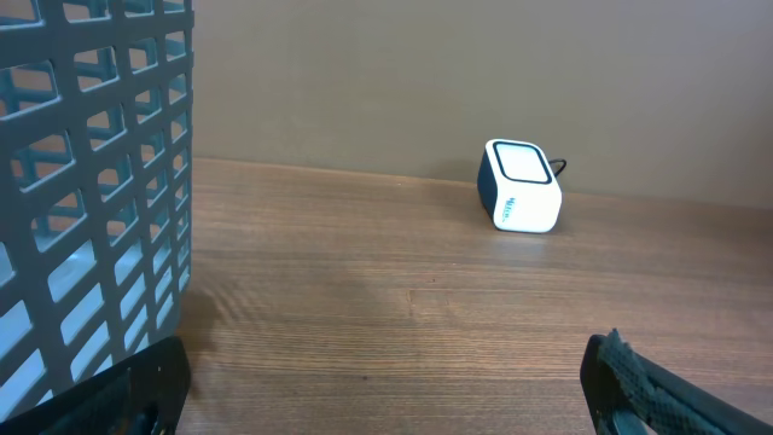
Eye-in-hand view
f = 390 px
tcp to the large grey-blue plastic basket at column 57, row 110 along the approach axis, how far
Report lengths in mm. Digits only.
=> 54
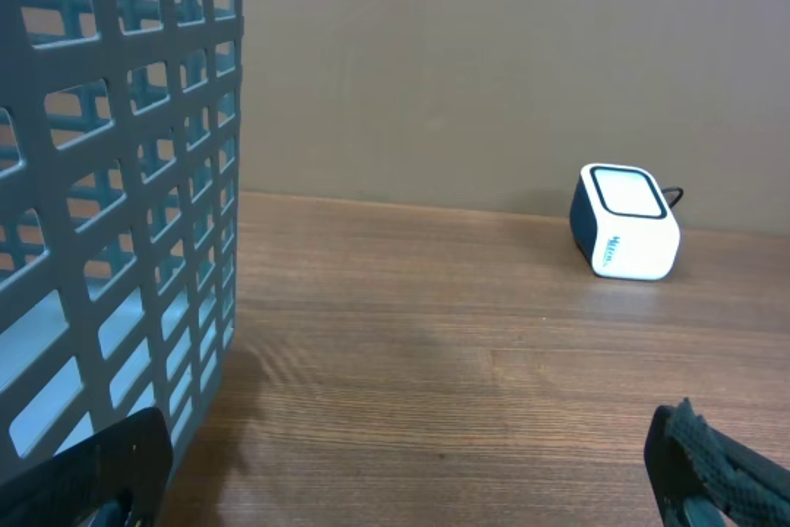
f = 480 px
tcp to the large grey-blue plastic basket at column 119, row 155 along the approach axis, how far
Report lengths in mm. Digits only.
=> 66
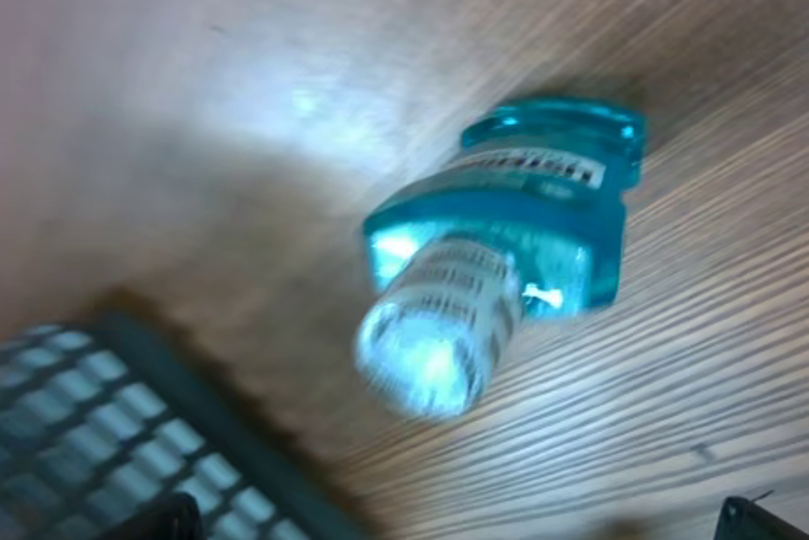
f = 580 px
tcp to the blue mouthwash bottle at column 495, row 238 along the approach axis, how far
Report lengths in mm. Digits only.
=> 71
